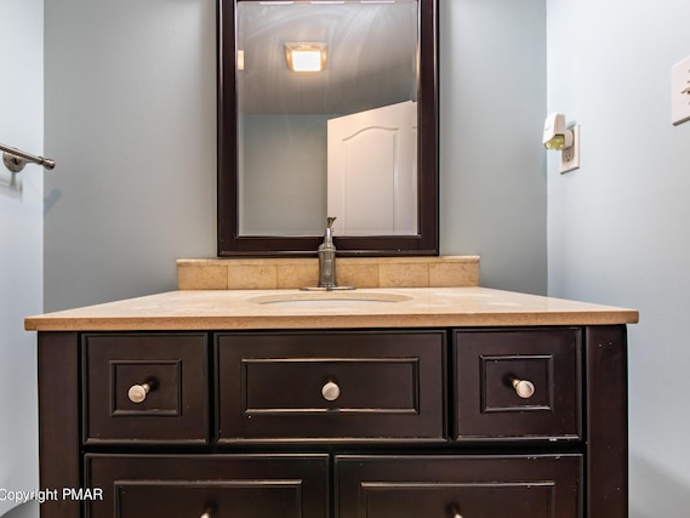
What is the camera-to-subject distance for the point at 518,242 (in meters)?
1.19

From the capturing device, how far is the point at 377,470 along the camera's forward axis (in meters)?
0.63

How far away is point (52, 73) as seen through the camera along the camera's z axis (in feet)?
3.80

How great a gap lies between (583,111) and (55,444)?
1.31m

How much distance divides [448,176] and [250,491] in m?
0.95

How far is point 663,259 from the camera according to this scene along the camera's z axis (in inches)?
29.5

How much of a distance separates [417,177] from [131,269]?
0.89 metres

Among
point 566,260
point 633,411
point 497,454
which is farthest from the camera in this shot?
point 566,260

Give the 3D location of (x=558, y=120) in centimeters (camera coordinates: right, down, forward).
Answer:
(56, -36, 106)

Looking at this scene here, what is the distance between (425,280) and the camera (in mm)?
1162

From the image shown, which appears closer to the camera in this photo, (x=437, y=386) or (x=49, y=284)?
(x=437, y=386)

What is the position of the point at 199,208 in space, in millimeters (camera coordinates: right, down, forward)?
(-434, -152, 1170)

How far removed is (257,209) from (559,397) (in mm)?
874

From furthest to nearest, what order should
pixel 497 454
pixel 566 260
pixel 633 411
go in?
pixel 566 260
pixel 633 411
pixel 497 454

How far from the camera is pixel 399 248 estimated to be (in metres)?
1.17

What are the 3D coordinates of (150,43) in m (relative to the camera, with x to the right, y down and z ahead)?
(-0.58, -0.64, 1.16)

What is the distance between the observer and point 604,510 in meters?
0.62

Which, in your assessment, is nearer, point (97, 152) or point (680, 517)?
point (680, 517)

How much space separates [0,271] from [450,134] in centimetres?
129

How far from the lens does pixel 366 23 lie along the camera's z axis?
45.7 inches

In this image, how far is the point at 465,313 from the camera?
2.06 feet

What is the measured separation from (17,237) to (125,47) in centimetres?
63

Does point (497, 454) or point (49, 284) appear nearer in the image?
point (497, 454)
